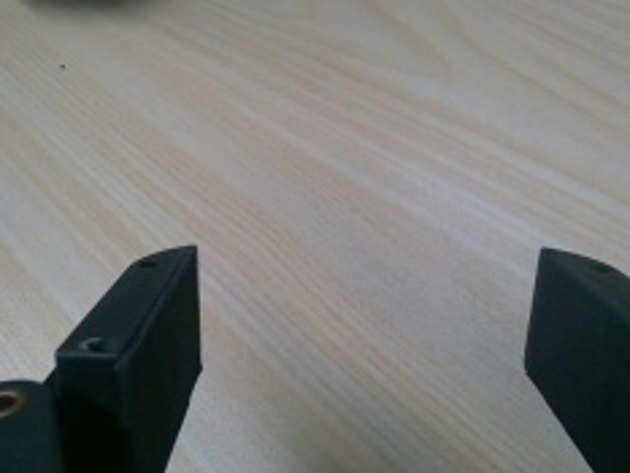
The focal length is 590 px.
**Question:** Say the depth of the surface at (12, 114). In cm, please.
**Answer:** Around 20.2 cm.

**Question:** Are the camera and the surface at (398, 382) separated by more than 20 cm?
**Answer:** No.

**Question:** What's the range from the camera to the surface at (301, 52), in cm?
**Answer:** Around 20.0 cm.

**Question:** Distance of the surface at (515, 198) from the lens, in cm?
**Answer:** Around 15.9 cm.

